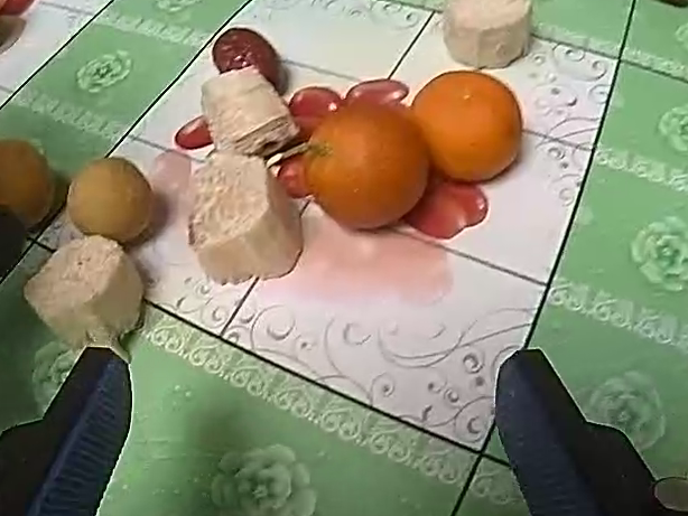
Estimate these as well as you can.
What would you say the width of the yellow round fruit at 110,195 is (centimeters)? 2.3 centimeters
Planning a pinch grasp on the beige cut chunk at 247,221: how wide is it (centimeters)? 2.7 centimeters
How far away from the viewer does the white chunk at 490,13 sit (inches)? 8.1 inches
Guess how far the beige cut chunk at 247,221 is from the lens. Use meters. 0.162 meters
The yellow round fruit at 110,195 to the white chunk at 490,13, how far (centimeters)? 12.5 centimeters
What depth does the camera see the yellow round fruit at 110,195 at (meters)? 0.169 meters
